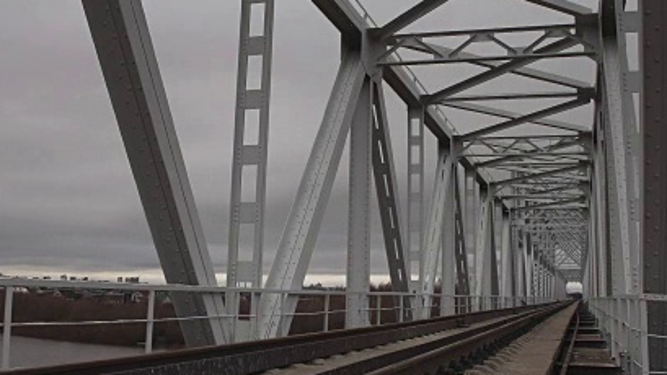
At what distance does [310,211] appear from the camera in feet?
45.5

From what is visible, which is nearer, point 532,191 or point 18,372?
point 18,372

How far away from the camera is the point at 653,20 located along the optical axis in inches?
238

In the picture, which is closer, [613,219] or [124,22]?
[124,22]

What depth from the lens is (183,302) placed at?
965 centimetres

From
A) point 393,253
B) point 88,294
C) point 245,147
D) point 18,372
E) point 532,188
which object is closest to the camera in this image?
point 18,372

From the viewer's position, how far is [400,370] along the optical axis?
6.39m

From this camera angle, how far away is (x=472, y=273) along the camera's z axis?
1470 inches

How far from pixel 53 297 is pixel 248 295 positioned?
4.15m

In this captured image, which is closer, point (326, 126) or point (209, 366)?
point (209, 366)

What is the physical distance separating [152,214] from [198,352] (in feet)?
8.70

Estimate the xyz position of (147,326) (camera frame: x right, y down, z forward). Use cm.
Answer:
(-182, 136, 708)

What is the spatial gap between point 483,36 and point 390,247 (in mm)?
6206

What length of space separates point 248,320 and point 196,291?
2.14 meters

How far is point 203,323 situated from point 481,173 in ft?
111

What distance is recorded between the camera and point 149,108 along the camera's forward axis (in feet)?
26.9

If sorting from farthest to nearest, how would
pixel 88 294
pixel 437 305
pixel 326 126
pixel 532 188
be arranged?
pixel 532 188 > pixel 437 305 > pixel 326 126 > pixel 88 294

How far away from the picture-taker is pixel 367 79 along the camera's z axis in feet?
61.0

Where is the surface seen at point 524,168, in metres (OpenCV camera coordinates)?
(9.72, -0.97, 38.99)

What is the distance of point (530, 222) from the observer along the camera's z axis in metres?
67.8

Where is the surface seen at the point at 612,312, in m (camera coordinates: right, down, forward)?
(4.67, 2.10, 12.95)

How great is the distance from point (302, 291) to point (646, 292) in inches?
221

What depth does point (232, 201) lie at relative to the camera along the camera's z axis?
11.7 metres
